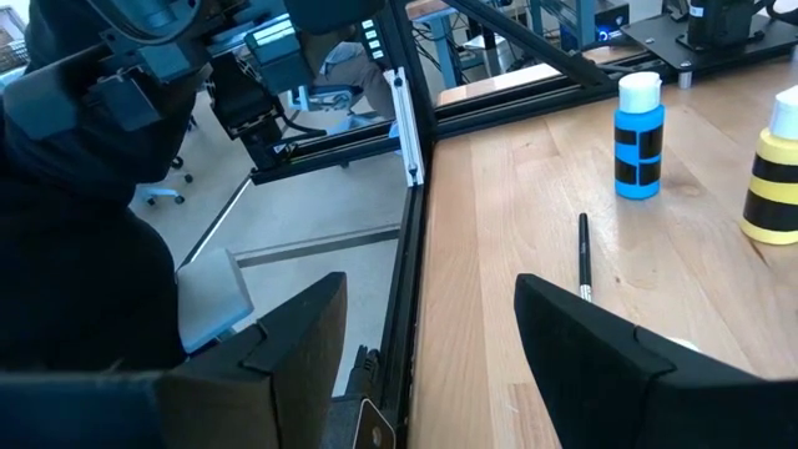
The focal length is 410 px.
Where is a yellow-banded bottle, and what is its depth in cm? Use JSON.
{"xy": [768, 225], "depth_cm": 26.0}
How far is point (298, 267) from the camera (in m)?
1.85
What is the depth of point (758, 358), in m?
0.22
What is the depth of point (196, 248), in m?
2.31
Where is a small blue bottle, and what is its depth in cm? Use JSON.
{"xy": [641, 111], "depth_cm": 30.0}
